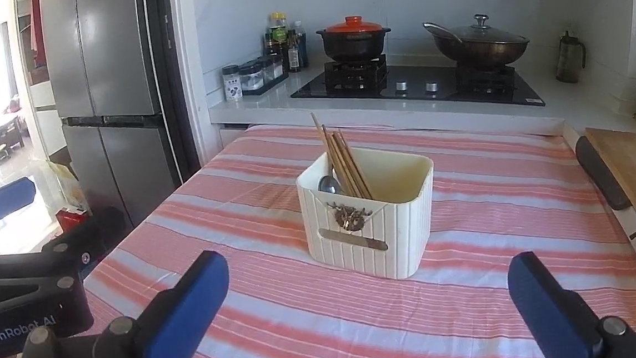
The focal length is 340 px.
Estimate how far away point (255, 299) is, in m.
0.397
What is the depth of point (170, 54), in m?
0.835
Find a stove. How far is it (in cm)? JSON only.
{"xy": [417, 86], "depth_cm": 104.5}
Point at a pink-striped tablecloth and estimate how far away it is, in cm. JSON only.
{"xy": [372, 351], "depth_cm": 33.0}
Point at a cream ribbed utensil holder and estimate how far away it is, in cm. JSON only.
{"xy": [367, 214], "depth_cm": 39.1}
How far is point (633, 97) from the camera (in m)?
0.763
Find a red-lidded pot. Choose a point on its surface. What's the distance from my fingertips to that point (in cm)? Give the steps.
Where the fingertips would meet: pixel (369, 245), depth ≈ 12.9 cm
Red-lidded pot: pixel (353, 36), depth ≈ 103.4 cm
Ahead = object depth - fingertip depth = 103.4 - 12.9 = 90.5 cm
Right of the fingertips ≈ -4.3 cm
Down from the fingertips ≈ -39.7 cm
Distance = √(ahead² + right² + down²) = √(90.5² + (-4.3)² + (-39.7)²) = 98.9 cm
